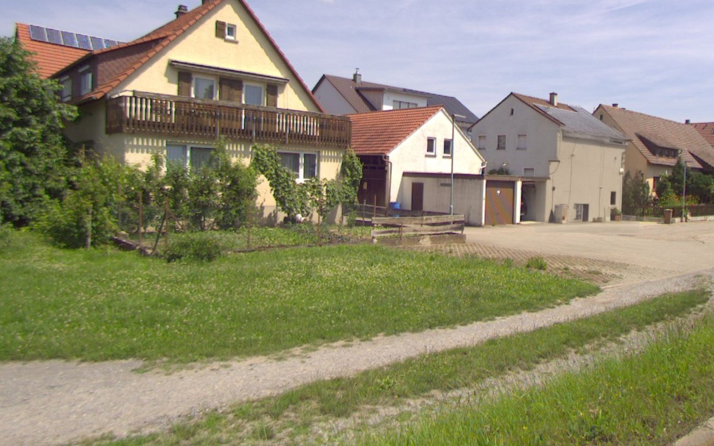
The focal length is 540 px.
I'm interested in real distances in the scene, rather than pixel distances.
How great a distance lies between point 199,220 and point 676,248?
652 inches

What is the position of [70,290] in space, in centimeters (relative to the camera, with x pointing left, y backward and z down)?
(433, -888, 97)

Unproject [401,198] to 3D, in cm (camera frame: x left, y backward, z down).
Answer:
(-259, -3102, -134)

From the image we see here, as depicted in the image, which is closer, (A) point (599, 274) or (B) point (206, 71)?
(A) point (599, 274)

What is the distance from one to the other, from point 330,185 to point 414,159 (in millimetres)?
10269

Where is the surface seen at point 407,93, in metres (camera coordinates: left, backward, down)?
(-4.39, -46.06, -10.77)

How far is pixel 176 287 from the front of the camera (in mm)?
9110

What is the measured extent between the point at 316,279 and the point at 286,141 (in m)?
13.0

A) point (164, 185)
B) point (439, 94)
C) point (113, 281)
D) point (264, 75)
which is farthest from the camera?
point (439, 94)

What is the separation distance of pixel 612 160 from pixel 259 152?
36.3 metres

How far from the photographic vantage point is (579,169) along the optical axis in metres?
42.5

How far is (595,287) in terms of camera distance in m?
9.90

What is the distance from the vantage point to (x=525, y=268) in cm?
1169

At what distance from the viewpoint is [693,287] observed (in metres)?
10.2

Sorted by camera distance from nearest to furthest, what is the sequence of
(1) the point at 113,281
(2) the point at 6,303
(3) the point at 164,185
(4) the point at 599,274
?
(2) the point at 6,303, (1) the point at 113,281, (4) the point at 599,274, (3) the point at 164,185

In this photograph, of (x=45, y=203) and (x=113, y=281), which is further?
(x=45, y=203)

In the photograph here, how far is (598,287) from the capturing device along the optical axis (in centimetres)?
994

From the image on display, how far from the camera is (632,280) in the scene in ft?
36.4

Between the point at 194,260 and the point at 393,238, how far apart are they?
6.35 m

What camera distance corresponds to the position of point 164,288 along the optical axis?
359 inches

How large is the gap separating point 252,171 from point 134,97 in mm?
4473

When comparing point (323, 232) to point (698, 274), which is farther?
point (323, 232)

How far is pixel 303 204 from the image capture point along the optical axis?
21456mm
